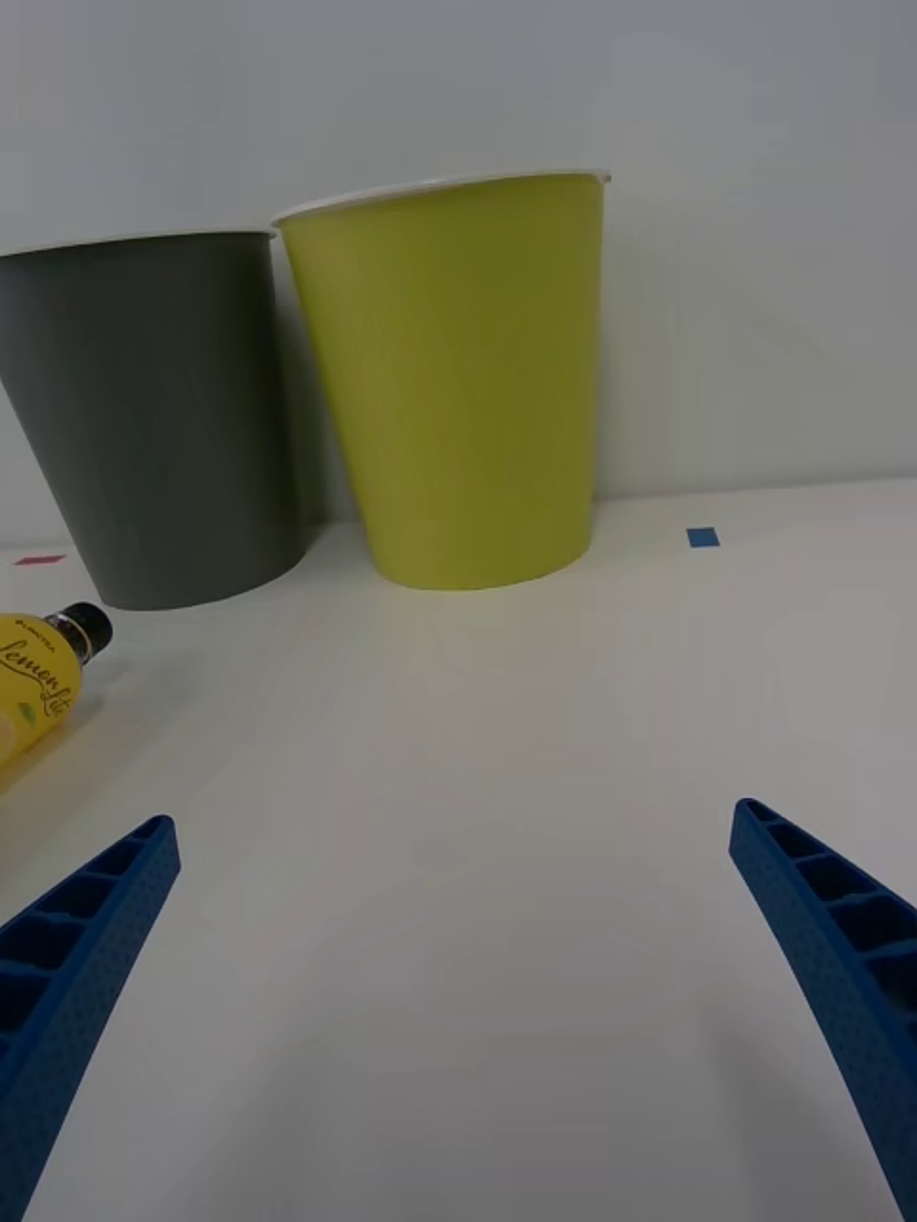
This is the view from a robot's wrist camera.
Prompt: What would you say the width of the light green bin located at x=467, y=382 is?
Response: 173 mm

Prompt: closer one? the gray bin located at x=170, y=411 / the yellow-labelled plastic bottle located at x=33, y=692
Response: the yellow-labelled plastic bottle

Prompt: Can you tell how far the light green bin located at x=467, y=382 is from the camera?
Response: 424 mm

